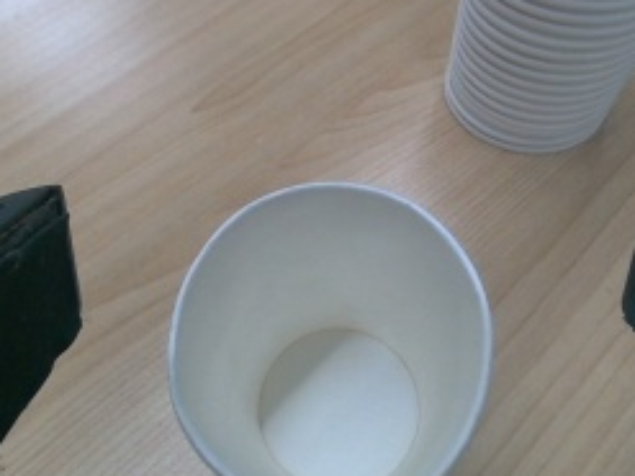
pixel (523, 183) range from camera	0.23 m
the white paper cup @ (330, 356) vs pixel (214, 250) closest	Pixel (214, 250)
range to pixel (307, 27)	0.28 m
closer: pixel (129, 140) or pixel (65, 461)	Pixel (65, 461)
